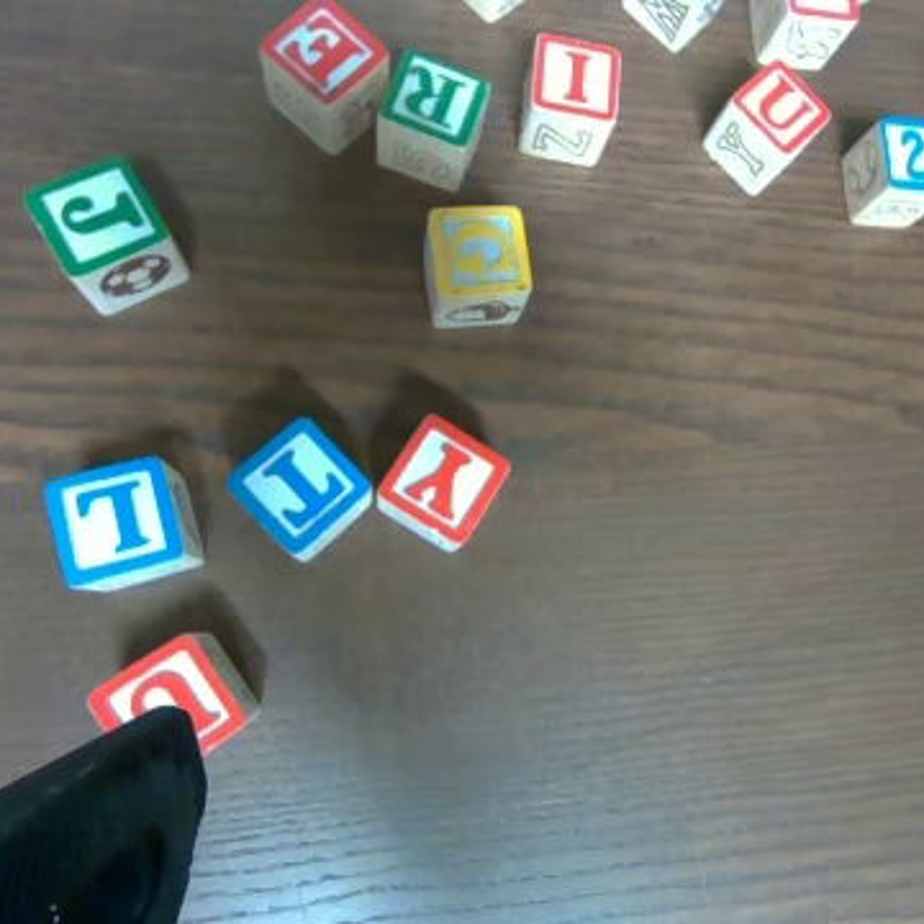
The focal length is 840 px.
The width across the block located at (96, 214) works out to 3 centimetres.
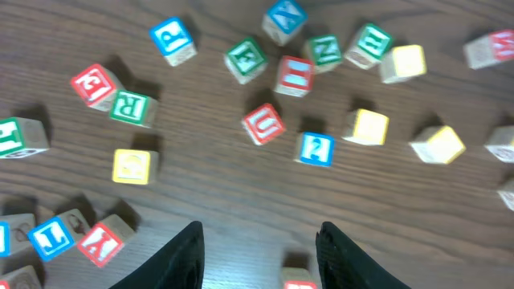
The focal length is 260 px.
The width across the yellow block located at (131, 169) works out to 3 centimetres.
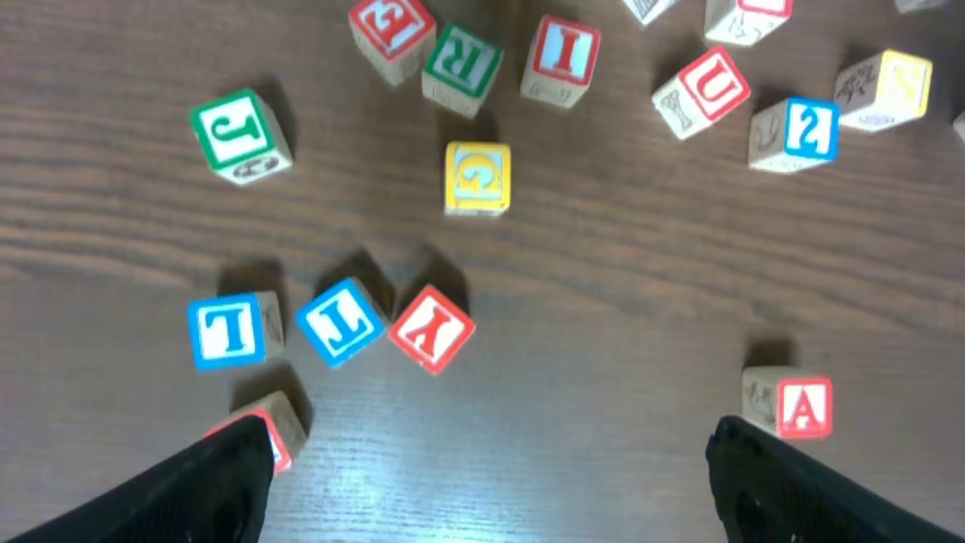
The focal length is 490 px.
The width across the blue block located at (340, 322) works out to 3 centimetres.
